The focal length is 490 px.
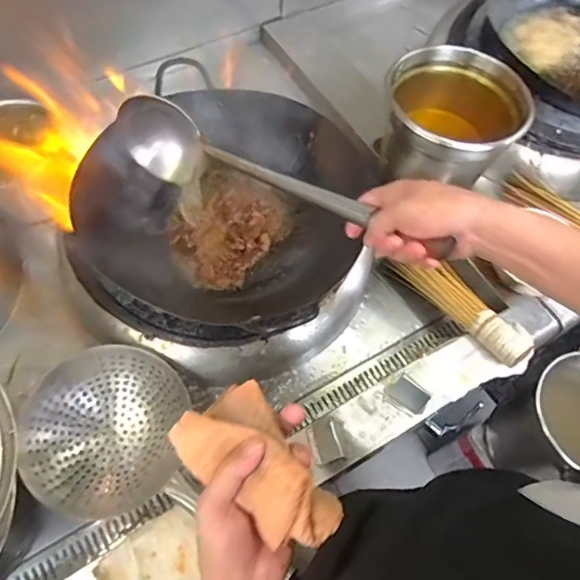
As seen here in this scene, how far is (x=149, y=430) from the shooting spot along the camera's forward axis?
73.4cm

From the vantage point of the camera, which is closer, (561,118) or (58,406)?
(58,406)

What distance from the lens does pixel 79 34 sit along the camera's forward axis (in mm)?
1030

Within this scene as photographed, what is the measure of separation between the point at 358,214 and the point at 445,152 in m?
0.326

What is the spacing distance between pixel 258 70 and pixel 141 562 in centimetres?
91.0

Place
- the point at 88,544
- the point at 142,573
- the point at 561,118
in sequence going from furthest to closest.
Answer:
the point at 561,118 > the point at 88,544 > the point at 142,573

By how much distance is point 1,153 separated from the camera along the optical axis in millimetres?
659

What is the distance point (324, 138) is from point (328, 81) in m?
0.322

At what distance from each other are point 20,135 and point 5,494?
2.033ft

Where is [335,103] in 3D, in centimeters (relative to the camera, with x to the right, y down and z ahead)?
(9.3, -38.5, 100.9)

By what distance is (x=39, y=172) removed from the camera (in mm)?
698

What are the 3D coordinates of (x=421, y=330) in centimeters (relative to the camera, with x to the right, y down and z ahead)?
(23.4, 7.2, 86.7)

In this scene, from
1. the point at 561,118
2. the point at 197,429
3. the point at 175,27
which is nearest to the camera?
the point at 197,429

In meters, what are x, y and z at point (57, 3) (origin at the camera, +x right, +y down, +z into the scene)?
(-0.467, -0.576, 0.983)

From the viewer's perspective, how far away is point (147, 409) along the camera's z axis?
29.32 inches

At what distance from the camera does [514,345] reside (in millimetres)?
745

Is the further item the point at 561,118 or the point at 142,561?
the point at 561,118

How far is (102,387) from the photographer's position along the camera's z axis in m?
0.740

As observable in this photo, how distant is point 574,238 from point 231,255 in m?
0.476

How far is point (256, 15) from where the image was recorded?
3.704ft

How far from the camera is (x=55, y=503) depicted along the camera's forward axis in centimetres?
65.0

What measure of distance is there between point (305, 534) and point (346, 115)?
2.739 ft

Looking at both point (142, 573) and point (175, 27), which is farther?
point (175, 27)
